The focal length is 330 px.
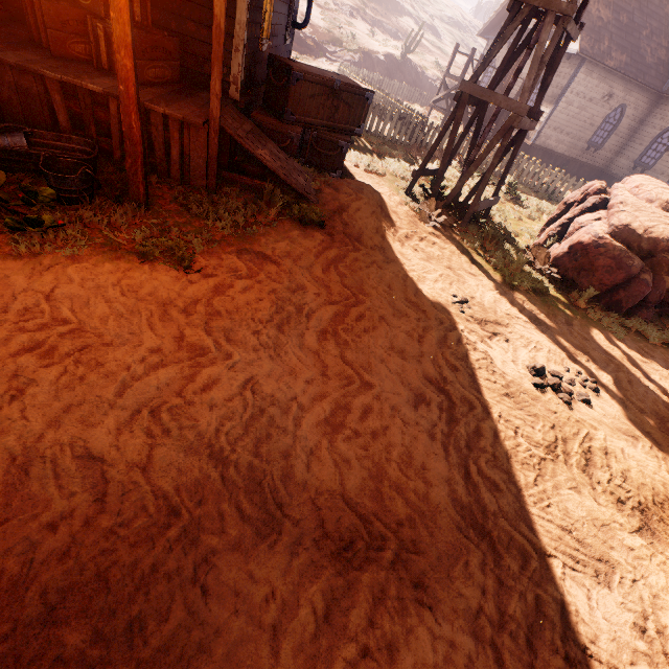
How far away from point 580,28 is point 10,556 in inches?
406

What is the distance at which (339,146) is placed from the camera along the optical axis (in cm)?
725

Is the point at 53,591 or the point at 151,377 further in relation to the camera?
the point at 151,377

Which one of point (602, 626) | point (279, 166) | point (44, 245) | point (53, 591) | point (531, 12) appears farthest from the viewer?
point (531, 12)

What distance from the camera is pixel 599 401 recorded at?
172 inches

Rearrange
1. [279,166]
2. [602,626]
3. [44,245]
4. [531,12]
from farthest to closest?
1. [531,12]
2. [279,166]
3. [44,245]
4. [602,626]

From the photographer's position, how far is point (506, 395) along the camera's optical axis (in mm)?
3885

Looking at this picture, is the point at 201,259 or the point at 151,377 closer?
the point at 151,377

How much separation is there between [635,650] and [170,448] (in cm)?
352

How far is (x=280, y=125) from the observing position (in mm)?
6422

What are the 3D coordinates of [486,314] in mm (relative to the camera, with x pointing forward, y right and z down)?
(5176, 2353, -315)

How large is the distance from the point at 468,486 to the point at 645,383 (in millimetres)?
4202

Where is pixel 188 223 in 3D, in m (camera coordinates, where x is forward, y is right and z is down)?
(4.55, -1.98, -1.51)

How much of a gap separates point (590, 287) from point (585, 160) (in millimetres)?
19782

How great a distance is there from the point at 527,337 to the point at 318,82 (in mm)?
5936

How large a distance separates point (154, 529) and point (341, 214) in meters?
5.11

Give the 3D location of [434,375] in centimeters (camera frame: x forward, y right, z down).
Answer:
(379, 113, 47)

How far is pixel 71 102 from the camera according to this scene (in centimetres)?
453

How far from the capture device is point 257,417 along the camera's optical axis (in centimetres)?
277

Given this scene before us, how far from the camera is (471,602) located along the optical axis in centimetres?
223

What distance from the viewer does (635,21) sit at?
17219mm

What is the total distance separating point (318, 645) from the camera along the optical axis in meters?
1.86

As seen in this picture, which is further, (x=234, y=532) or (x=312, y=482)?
(x=312, y=482)
